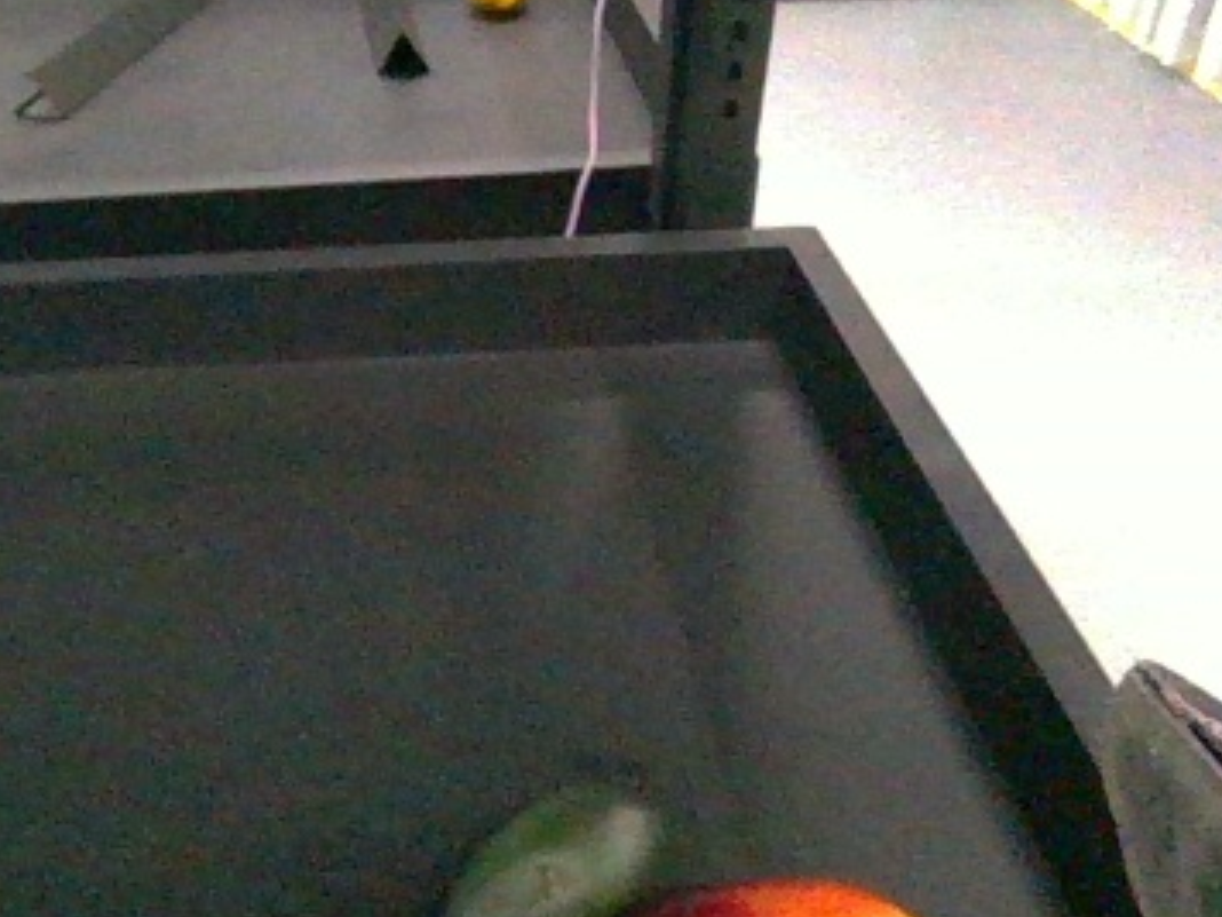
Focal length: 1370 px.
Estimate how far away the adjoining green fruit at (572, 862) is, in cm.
52.2
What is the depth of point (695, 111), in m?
0.856
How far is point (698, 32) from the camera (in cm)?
82.5
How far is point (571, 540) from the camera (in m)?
0.732
